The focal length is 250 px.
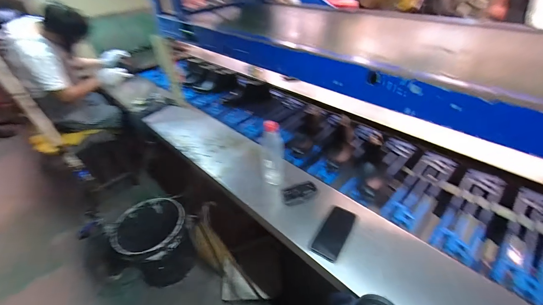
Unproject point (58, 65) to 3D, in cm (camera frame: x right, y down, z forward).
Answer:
(-115.6, -47.3, 135.5)

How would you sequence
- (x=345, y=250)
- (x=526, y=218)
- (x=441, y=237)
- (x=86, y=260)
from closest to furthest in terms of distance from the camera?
(x=345, y=250)
(x=441, y=237)
(x=526, y=218)
(x=86, y=260)

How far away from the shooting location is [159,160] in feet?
4.603

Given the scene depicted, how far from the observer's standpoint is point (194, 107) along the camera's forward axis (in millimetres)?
1313

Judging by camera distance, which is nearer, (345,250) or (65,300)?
(345,250)

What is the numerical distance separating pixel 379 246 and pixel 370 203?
185 mm

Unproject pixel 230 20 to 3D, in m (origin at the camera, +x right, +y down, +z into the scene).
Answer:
(-0.226, -0.727, 1.370)

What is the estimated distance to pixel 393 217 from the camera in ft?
2.613

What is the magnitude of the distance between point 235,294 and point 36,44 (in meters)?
1.650

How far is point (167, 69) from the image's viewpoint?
1.301m

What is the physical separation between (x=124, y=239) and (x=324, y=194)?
1043mm

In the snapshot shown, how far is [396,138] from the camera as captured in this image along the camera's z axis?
1.070 meters

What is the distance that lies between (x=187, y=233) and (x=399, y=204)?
3.441ft

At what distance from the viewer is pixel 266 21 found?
4.749 ft

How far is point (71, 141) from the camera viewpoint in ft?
5.009

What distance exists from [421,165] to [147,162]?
1.315 metres

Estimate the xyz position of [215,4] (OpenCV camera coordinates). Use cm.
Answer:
(-29.2, -77.1, 130.4)

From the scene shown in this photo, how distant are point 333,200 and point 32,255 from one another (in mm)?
1958

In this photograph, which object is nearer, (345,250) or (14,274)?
(345,250)

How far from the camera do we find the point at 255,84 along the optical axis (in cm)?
141.0

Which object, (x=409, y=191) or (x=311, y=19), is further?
(x=311, y=19)

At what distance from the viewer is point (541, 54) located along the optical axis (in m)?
0.724

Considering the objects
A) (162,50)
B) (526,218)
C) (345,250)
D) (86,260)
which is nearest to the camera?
(345,250)
